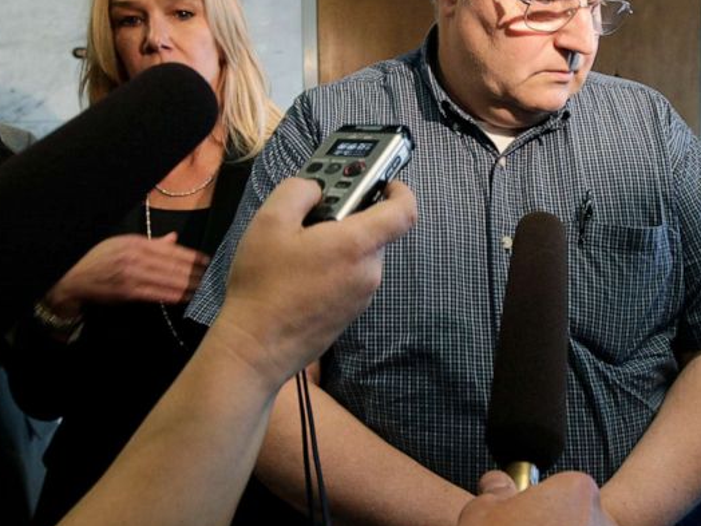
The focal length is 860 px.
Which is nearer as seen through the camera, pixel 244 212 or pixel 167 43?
pixel 244 212

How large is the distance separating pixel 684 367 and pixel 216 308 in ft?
2.22

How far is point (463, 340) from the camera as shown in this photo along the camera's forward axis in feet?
3.75

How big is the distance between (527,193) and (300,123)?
338mm

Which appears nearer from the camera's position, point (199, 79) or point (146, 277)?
point (199, 79)

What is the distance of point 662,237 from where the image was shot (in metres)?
1.19

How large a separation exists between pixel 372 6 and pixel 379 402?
9.67 feet

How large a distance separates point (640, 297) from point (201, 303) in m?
0.60

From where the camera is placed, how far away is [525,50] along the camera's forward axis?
1193mm

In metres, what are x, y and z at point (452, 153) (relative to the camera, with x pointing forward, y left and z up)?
(1.25, -0.15, 0.16)

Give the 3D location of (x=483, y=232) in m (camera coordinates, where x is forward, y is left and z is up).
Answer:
(1.20, -0.19, 0.04)

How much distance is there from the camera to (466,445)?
1.13 metres

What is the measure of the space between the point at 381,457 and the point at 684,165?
62cm

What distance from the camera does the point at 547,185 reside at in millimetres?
1229

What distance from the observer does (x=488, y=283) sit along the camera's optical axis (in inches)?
46.1

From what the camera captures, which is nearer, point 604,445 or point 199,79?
point 199,79

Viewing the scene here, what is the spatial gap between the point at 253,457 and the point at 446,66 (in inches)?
34.6

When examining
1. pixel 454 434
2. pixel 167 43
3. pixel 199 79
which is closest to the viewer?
pixel 199 79

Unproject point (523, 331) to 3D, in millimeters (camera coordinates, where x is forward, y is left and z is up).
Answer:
(744, -151, -60)

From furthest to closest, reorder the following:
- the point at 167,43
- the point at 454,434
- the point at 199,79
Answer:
the point at 167,43
the point at 454,434
the point at 199,79

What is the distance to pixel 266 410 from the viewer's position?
556mm

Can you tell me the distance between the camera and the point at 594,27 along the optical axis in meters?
1.23

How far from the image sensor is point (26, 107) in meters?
2.82
